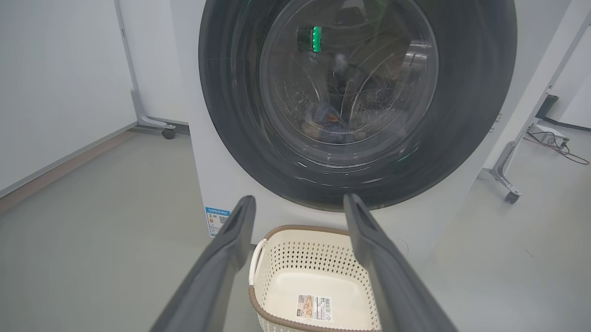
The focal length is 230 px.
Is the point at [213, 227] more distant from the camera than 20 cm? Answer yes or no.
yes
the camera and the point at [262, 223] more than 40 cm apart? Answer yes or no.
yes
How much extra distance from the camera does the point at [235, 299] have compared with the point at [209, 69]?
13.5 cm
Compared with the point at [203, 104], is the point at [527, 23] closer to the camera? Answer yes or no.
yes
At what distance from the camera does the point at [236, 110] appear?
35.7 cm
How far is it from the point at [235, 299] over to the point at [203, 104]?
38.9 cm
